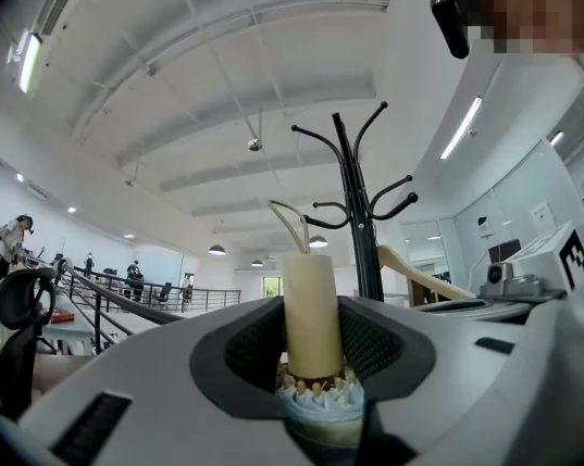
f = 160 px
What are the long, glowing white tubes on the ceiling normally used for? They are used to light up the room.
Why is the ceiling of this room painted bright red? The ceiling isn't red; it is white.
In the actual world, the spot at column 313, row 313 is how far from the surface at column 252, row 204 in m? They're about 4.69m apart.
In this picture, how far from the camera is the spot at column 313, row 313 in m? 0.10m from the camera.
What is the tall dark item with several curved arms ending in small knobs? A coat rack
